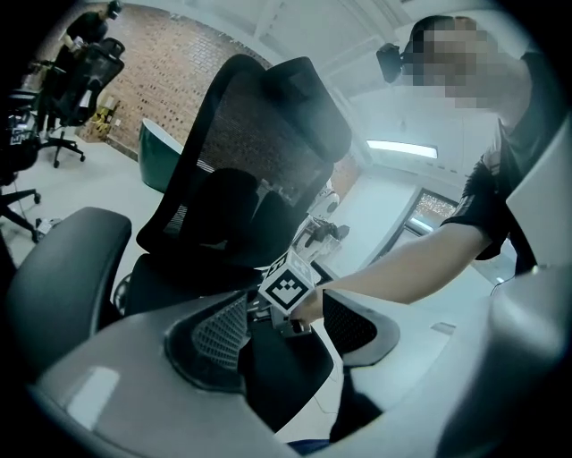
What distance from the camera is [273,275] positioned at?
19.7 centimetres

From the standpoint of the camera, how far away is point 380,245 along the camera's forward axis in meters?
2.191

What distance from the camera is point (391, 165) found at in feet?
7.742

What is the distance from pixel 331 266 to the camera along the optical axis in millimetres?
2703

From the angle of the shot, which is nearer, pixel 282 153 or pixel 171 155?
pixel 282 153

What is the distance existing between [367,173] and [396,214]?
131.2 cm

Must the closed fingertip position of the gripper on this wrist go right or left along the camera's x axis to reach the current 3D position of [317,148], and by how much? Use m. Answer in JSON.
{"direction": "right", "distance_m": 0.102}

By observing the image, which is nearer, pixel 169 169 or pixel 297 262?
pixel 297 262

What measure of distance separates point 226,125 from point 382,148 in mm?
2565

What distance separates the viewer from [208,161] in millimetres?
268

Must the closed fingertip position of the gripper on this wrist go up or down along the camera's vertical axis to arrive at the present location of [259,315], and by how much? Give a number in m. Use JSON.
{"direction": "down", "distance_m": 0.095}

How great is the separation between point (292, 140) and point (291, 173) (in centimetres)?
10.6

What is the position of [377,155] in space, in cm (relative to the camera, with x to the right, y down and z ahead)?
(198.4, -158.1, 240.4)

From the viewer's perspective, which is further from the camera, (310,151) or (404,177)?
(404,177)

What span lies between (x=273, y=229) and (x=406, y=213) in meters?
2.839

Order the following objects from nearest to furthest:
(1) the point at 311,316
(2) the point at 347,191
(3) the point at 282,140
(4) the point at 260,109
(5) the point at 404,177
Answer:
(1) the point at 311,316 → (4) the point at 260,109 → (3) the point at 282,140 → (5) the point at 404,177 → (2) the point at 347,191

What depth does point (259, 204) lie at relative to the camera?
0.401 metres

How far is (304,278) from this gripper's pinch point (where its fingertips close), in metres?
0.100

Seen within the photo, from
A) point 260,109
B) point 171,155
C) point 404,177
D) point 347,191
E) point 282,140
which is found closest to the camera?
point 260,109

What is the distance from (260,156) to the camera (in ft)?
1.129

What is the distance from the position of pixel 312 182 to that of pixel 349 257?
243.4cm

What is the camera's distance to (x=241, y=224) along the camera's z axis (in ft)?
1.312

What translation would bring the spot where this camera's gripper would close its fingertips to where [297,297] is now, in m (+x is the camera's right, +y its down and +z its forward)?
(0.009, 0.056, 0.088)

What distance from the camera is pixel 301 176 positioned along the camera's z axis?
1.515 ft

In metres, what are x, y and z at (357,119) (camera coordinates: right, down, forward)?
(1.256, -1.926, 1.856)

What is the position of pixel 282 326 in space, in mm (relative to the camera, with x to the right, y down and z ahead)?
(-6, 168, 201)

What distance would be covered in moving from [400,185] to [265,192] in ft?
9.883
